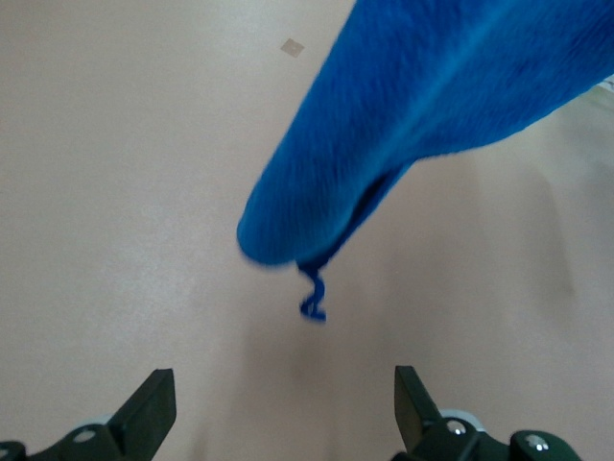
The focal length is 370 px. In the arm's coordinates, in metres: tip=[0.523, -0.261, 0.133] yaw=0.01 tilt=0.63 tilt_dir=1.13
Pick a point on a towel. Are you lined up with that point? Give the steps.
Towel: pixel (423, 79)
Where the gripper would land if lowered vertically: (243, 395)
Error right in the picture: about 0.013 m
Error up in the picture: about 0.069 m
Picture right, in the arm's axes = (cos(yaw), sin(yaw)) = (cos(0.01), sin(0.01)) = (1.000, 0.010)
Picture up, in the arm's axes = (-sin(yaw), cos(yaw)) = (-0.010, 1.000)
Move = error right * picture right + error up * picture up = 0.013 * (1.000, 0.010) + 0.069 * (-0.010, 1.000) = (0.012, 0.069) m
Goal = tip + move = (0.523, -0.261) + (0.012, 0.069) = (0.535, -0.192) m
Length of the move = sqrt(0.012^2 + 0.069^2) = 0.070 m
Lined up (within 0.02 m)? 0.070 >= 0.02, so no
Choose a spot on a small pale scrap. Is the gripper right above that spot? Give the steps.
Small pale scrap: pixel (291, 47)
Where the gripper would land if lowered vertically: (243, 395)
Error right in the picture: about 0.033 m
Error up in the picture: about 0.418 m
Picture right, in the arm's axes = (cos(yaw), sin(yaw)) = (cos(0.01), sin(0.01)) = (1.000, 0.010)
Picture up, in the arm's axes = (-sin(yaw), cos(yaw)) = (-0.010, 1.000)
Move = error right * picture right + error up * picture up = 0.033 * (1.000, 0.010) + 0.418 * (-0.010, 1.000) = (0.029, 0.418) m
Goal = tip + move = (0.523, -0.261) + (0.029, 0.418) = (0.552, 0.157) m
Length of the move = sqrt(0.029^2 + 0.418^2) = 0.419 m
Lined up (within 0.02 m)? 0.419 >= 0.02, so no
